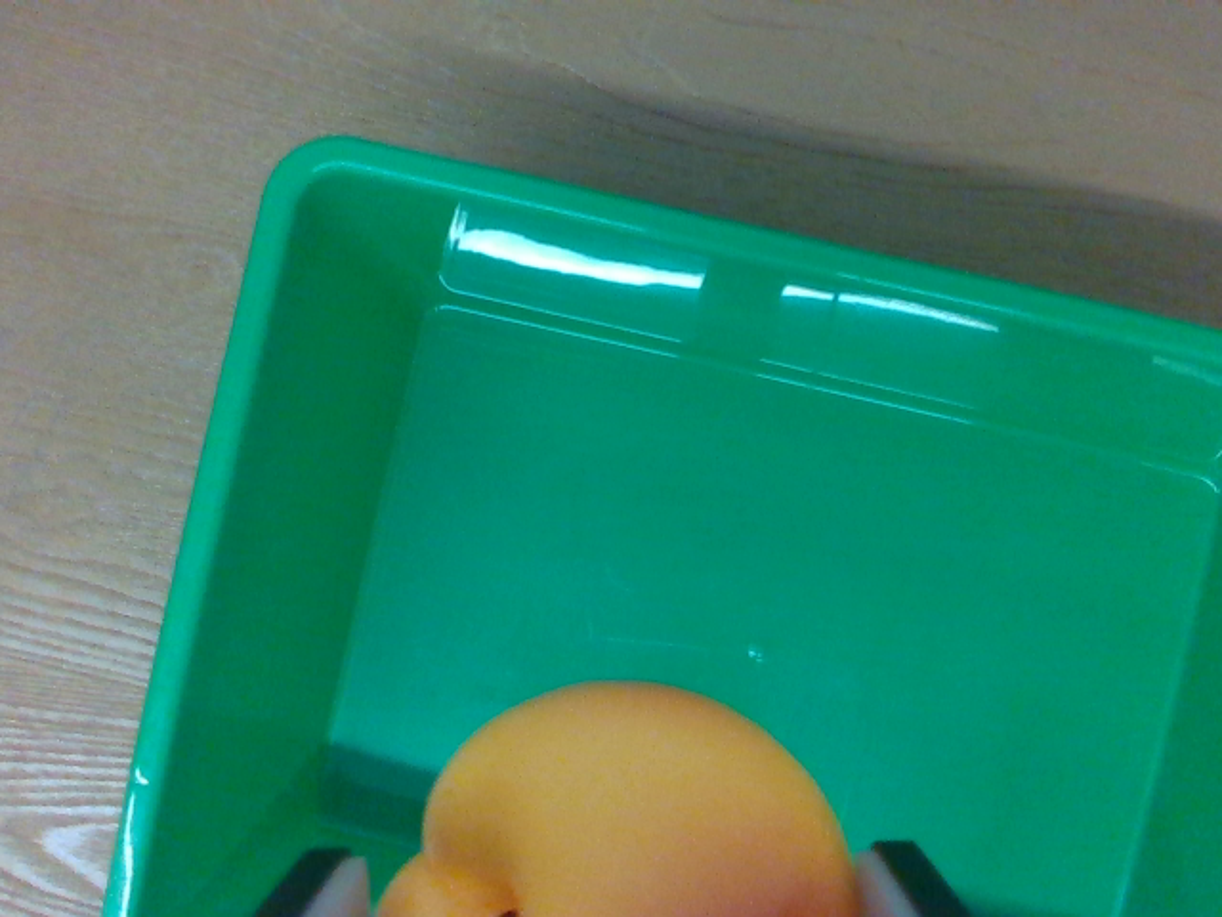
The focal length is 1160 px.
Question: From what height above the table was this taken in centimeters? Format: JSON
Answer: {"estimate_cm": 50.3}

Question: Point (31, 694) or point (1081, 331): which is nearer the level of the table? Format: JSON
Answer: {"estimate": "point (31, 694)"}

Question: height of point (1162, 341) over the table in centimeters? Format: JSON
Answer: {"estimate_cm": 13.3}

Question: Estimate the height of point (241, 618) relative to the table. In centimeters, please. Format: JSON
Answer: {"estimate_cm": 10.2}

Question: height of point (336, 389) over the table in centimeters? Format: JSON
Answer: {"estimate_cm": 7.2}

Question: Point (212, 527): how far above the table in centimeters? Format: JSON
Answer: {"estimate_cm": 13.1}

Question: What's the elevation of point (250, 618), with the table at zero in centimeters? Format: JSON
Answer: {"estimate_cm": 9.5}

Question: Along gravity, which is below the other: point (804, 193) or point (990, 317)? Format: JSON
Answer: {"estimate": "point (804, 193)"}

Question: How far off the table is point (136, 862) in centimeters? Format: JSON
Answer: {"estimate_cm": 12.7}

